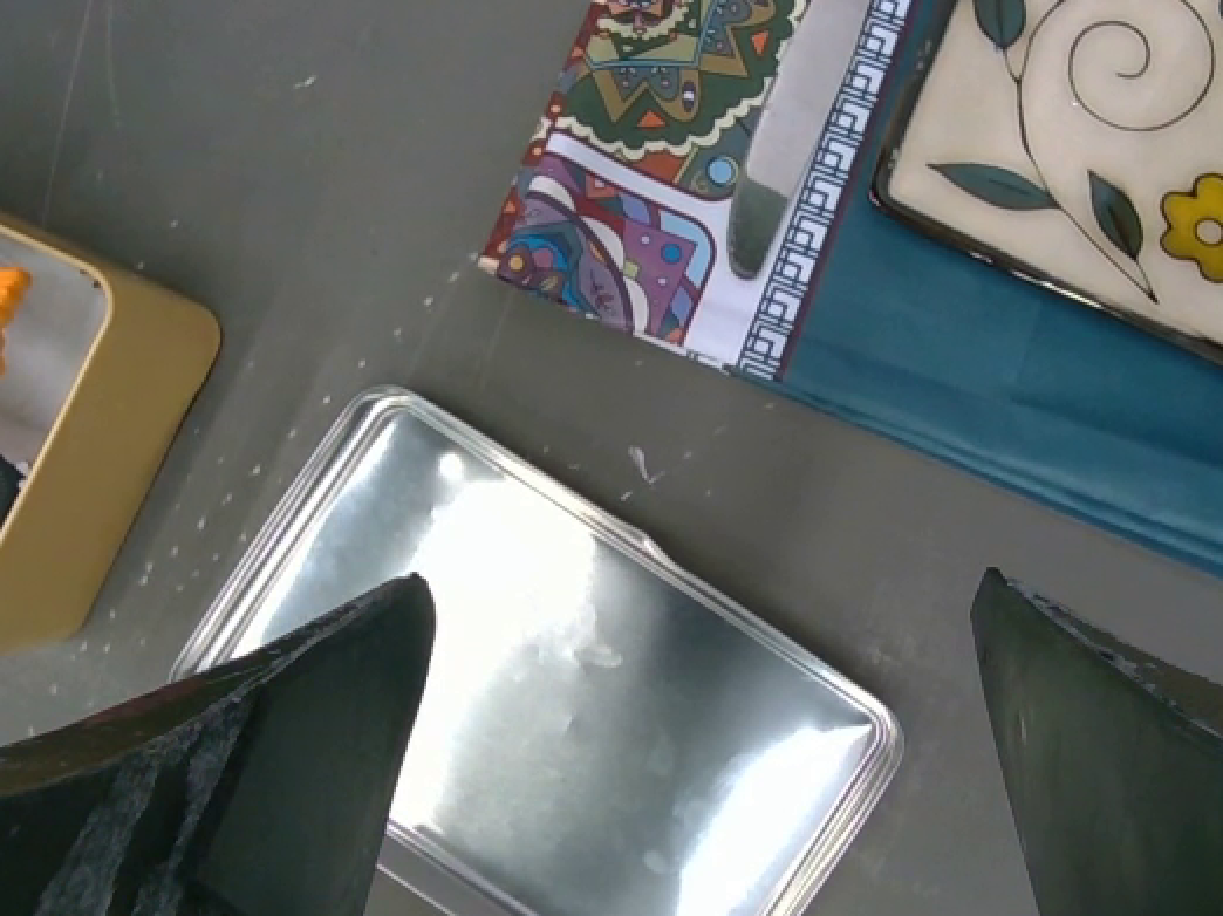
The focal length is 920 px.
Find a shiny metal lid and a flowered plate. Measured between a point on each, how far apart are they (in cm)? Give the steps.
Shiny metal lid: pixel (640, 774), depth ~ 27.7 cm
Flowered plate: pixel (1125, 130), depth ~ 27.6 cm
Offset in the image plane ~ 24.4 cm
Depth offset = 27.7 - 27.6 = 0.1 cm
Straight-line distance = sqrt(offset in the image plane**2 + depth offset**2) = sqrt(24.4**2 + 0.1**2) = 24.4 cm
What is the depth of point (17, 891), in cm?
6.1
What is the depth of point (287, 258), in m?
0.284
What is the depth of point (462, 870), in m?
0.276
